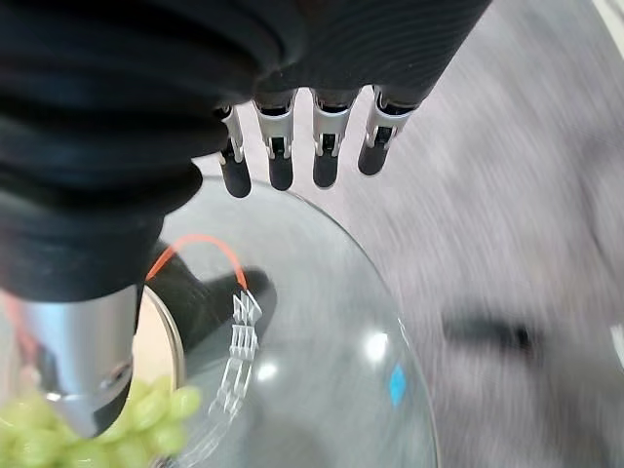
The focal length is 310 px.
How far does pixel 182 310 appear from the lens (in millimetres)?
260

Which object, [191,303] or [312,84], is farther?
[191,303]

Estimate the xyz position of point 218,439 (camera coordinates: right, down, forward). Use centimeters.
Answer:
(-6.0, 14.7, 24.0)

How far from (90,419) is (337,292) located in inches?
7.79

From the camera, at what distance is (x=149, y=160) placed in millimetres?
51

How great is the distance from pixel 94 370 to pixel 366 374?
0.210m

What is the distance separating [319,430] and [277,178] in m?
0.189

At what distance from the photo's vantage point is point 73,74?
0.131ft

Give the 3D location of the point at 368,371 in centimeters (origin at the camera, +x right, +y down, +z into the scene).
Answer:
(5.6, 9.5, 24.0)

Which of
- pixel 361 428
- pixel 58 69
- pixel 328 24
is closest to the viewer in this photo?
pixel 58 69

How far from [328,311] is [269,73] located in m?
0.211

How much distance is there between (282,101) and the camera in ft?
0.342

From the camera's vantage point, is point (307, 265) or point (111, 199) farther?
point (307, 265)

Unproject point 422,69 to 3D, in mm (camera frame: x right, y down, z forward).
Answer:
(30, -43, 74)

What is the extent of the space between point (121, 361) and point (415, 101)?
4.27 inches

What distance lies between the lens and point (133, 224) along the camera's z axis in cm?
5.5

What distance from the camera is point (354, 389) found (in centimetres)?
23.8

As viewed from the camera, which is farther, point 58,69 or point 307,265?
point 307,265

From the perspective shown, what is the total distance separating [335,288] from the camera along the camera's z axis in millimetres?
256

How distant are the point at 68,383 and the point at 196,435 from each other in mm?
203

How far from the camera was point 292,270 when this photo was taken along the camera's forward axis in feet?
0.844

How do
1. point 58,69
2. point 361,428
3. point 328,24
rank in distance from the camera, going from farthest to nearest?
1. point 361,428
2. point 328,24
3. point 58,69

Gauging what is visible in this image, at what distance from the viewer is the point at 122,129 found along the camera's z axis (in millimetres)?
46
